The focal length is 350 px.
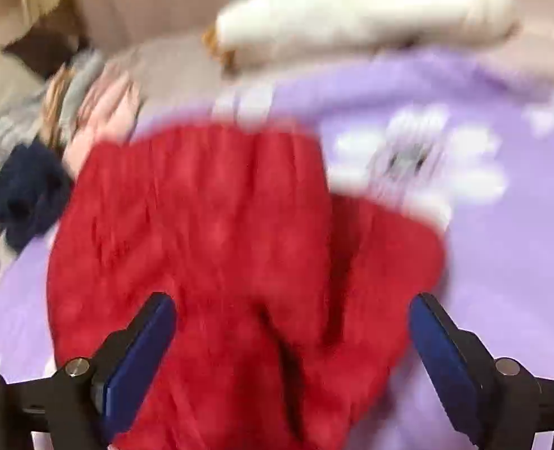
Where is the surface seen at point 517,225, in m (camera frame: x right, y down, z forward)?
(0.216, 0.004, 0.257)

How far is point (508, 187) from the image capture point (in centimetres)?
29.1

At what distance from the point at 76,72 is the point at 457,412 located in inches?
35.98

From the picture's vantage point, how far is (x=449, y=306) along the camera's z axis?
0.24 meters

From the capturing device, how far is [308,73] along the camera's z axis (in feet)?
1.70

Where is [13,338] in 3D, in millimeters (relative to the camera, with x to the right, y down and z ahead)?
(-409, 181, 401)

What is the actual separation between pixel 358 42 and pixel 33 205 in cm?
68.9

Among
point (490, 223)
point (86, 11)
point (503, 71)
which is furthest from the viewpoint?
point (86, 11)

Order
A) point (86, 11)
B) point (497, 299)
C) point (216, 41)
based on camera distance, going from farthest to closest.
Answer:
point (86, 11)
point (216, 41)
point (497, 299)

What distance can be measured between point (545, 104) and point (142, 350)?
1.643ft

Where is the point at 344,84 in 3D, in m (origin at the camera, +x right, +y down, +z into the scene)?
(0.099, -0.207, 0.474)

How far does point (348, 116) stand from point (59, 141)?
61.1cm

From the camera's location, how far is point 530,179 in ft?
0.93

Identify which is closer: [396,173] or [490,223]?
[490,223]

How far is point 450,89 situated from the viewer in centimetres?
41.0

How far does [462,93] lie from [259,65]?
39.7cm

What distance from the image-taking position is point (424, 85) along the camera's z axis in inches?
16.77

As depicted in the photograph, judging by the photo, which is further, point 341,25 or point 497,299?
point 341,25

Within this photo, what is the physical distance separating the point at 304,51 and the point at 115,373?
1.926ft

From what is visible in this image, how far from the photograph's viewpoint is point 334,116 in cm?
49.9

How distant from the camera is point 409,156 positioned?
385mm

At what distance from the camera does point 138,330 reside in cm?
9.3

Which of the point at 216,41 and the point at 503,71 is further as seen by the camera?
the point at 216,41
